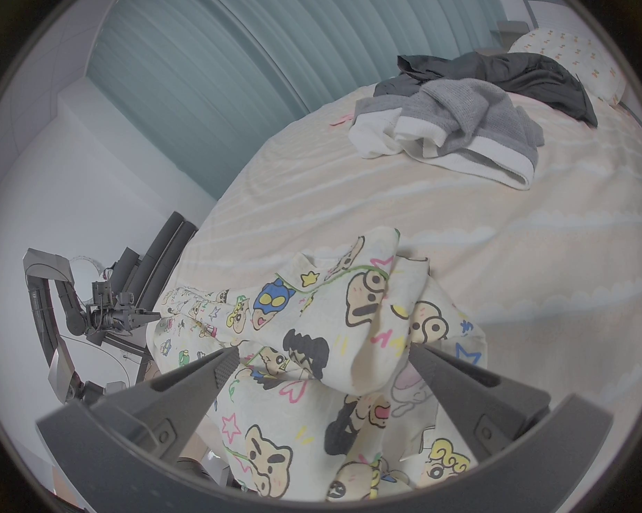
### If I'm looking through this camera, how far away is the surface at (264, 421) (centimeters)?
9.5 centimeters

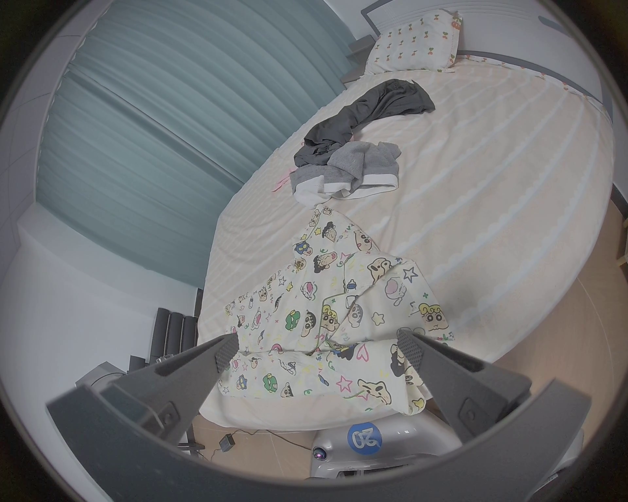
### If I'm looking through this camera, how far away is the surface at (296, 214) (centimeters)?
54.6 centimeters

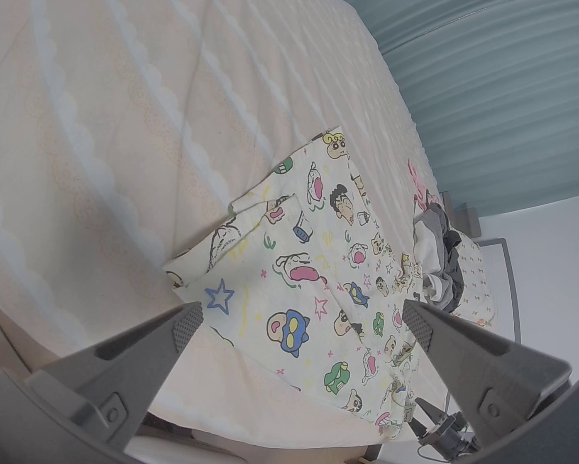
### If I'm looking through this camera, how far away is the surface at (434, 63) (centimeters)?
89.9 centimeters

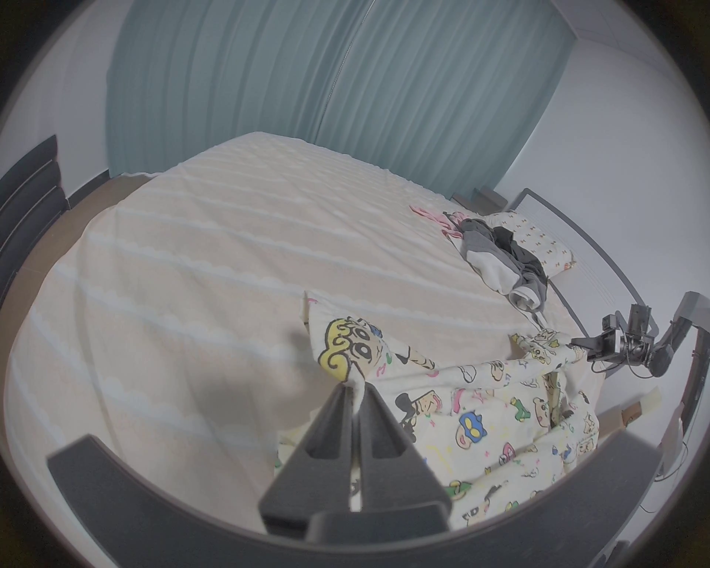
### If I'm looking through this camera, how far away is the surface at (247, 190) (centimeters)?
33.2 centimeters

